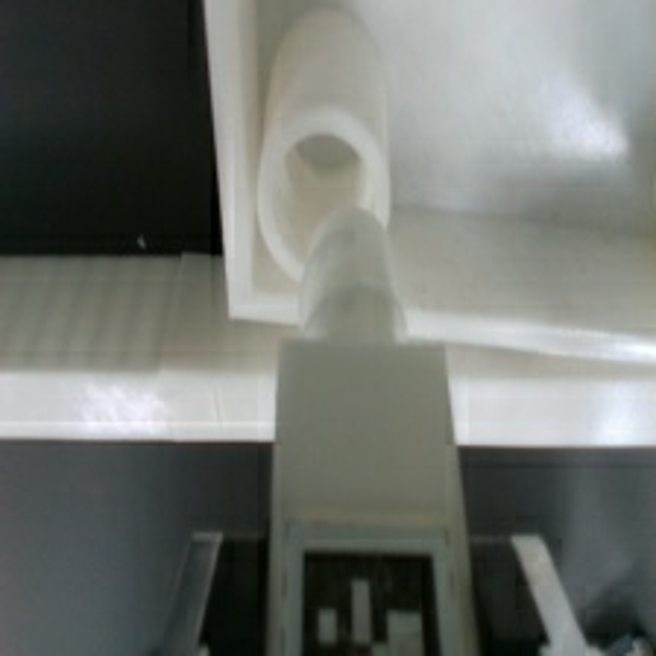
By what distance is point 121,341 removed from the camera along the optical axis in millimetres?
149

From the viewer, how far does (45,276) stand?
16.0 cm

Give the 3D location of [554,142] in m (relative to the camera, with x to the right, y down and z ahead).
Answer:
(0.065, -0.030, 0.137)

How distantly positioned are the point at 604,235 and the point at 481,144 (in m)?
0.047

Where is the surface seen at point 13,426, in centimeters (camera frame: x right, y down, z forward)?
(-10.6, 1.9, 15.4)

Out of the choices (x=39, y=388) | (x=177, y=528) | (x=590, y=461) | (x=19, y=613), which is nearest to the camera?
(x=39, y=388)

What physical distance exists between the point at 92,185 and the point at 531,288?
141 mm

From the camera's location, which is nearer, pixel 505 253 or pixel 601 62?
pixel 601 62

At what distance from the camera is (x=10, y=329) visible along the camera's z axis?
15.2 cm

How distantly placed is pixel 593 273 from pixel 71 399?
6.60 inches

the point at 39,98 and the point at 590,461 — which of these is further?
the point at 590,461

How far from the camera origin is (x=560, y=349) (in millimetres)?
139

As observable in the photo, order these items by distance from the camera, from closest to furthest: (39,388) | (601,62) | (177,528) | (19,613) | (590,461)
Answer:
(601,62) → (39,388) → (590,461) → (177,528) → (19,613)

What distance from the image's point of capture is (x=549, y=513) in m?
0.232

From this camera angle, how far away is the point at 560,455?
210 millimetres

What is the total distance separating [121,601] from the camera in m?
0.284

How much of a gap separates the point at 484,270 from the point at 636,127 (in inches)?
1.88

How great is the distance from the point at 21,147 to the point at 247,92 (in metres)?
0.083

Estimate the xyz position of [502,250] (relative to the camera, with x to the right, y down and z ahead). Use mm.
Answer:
(54, -13, 148)

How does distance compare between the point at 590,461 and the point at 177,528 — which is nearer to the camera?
the point at 590,461

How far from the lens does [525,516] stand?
234 millimetres

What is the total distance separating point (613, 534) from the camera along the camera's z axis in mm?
240

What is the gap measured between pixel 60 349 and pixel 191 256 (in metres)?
0.044
